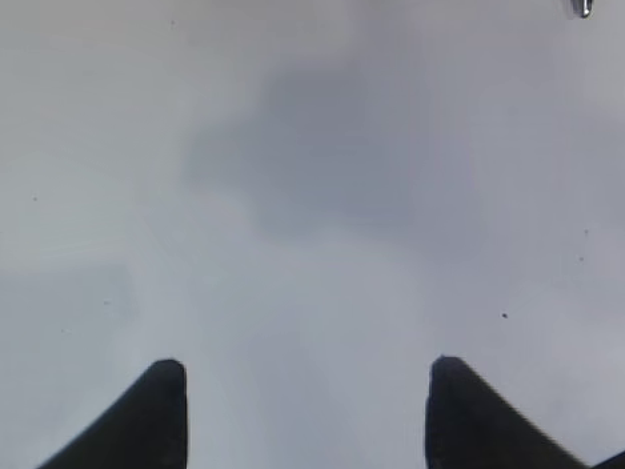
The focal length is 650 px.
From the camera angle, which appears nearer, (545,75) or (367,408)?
(367,408)

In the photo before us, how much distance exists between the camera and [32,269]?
0.23 m

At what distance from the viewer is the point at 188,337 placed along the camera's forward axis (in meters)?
0.23

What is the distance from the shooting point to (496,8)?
261 mm

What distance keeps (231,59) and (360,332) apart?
0.368 ft

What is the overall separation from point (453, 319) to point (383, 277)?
0.03 m

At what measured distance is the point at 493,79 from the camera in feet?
0.85

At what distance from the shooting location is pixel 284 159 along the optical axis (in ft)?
0.80

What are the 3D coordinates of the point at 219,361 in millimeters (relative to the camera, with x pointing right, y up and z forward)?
(-33, -46, 234)

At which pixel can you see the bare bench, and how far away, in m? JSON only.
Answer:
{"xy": [271, 175], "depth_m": 0.242}

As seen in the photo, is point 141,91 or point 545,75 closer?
point 141,91

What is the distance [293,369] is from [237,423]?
0.089ft

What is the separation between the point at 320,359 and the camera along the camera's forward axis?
0.785ft

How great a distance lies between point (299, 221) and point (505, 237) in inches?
3.15

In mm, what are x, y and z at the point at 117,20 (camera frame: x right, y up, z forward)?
(-71, 78, 239)

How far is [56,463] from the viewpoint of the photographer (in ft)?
0.27

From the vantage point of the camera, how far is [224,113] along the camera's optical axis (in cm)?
24.2
